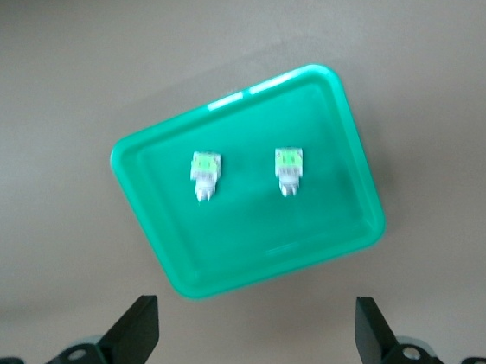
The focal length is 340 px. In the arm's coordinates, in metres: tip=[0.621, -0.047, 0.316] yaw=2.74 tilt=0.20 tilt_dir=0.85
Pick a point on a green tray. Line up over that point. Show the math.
Green tray: pixel (246, 236)
Where the gripper would land: (285, 162)
Error right in the picture ≈ -0.063 m
Error up in the picture ≈ -0.121 m
Picture right, in the arm's axes = (cos(yaw), sin(yaw)) = (cos(2.74), sin(2.74)) = (-0.920, 0.391)
Picture up, in the arm's axes = (-sin(yaw), cos(yaw)) = (-0.391, -0.920)
Move = error right × picture right + error up × picture up = -0.063 × (-0.920, 0.391) + (-0.121) × (-0.391, -0.920) = (0.105, 0.087) m
New position = tip + move = (0.621, -0.047) + (0.105, 0.087) = (0.726, 0.040) m
Distance to move = √(0.105² + 0.087²) = 0.136 m
Lined up before the move (within 0.02 m)? 0.136 ≥ 0.02, so no
